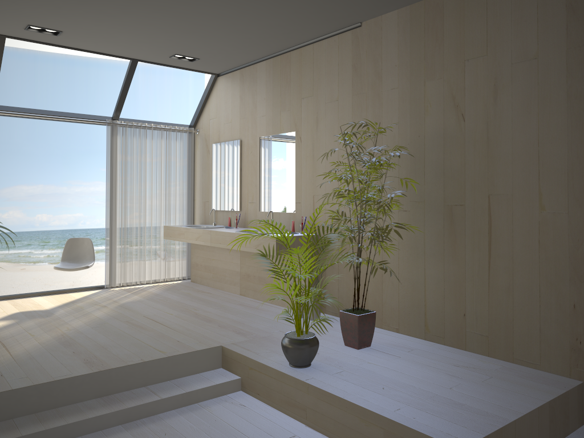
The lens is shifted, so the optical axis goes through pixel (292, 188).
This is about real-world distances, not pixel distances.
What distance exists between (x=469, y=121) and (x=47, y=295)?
16.3 ft

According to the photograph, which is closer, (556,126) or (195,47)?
(556,126)

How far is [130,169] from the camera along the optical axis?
252 inches

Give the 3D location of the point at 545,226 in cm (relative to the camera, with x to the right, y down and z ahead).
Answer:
(168, 25, 334)

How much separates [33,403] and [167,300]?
2.53 meters

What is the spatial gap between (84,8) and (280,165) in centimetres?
243

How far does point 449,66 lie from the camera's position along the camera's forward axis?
392cm

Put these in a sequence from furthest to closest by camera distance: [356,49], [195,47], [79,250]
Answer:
[79,250], [195,47], [356,49]

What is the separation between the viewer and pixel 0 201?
47.7ft

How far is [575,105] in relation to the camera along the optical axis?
3.21m

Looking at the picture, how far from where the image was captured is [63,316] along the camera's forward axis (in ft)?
15.9

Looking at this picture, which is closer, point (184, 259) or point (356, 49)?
point (356, 49)

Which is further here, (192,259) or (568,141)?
(192,259)

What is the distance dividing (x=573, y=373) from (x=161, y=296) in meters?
4.21

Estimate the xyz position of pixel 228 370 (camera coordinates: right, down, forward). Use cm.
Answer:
(-47, 137, 380)

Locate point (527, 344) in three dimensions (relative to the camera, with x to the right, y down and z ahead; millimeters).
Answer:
(1596, 1056, 3417)

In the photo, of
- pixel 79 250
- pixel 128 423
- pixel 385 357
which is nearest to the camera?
pixel 128 423

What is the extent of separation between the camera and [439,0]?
13.1ft

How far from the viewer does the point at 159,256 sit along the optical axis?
6635mm

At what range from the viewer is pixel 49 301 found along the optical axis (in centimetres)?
549

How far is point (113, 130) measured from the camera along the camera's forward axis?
6307 mm

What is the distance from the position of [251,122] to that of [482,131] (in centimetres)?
299

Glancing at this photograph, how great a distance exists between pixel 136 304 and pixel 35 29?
2.94m
